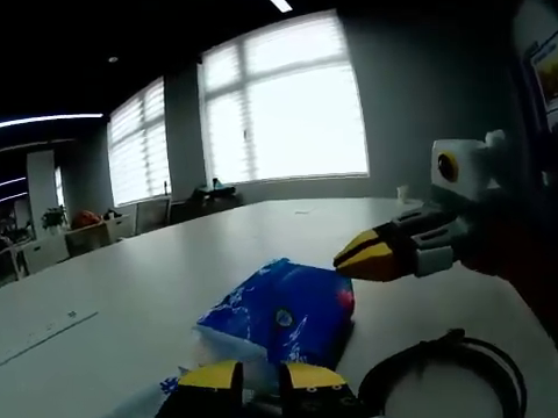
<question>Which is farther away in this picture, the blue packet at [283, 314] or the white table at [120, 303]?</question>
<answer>The white table</answer>
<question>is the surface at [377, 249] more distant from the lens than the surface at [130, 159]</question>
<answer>No</answer>
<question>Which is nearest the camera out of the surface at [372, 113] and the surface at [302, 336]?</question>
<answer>The surface at [302, 336]</answer>
